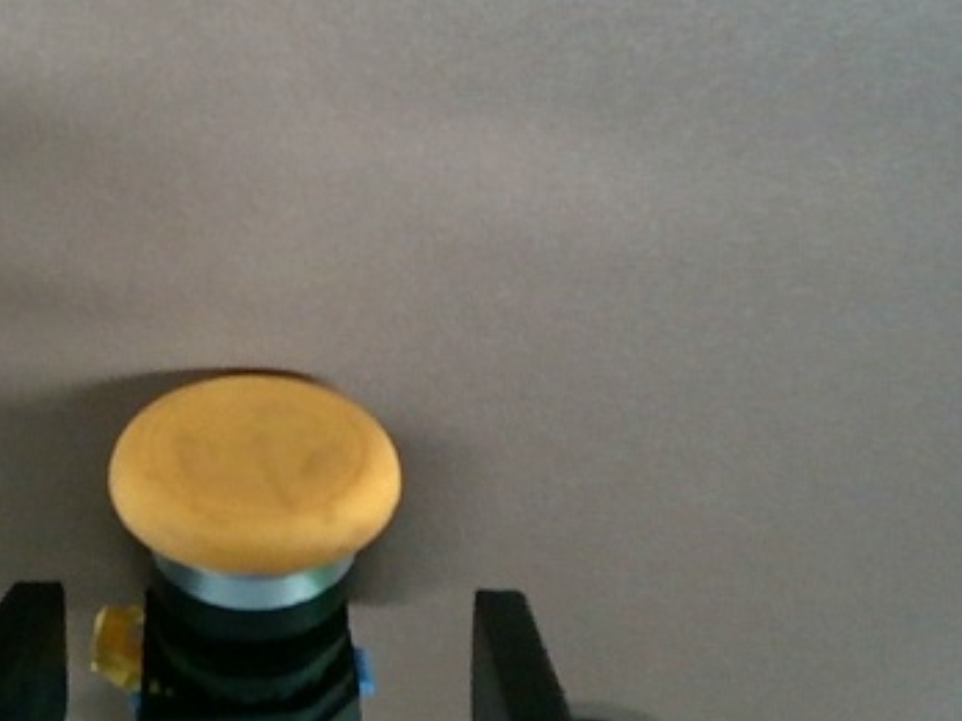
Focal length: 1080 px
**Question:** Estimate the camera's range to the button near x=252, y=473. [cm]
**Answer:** Approx. 13.7 cm

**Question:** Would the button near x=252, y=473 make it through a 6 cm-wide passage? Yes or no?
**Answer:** Yes

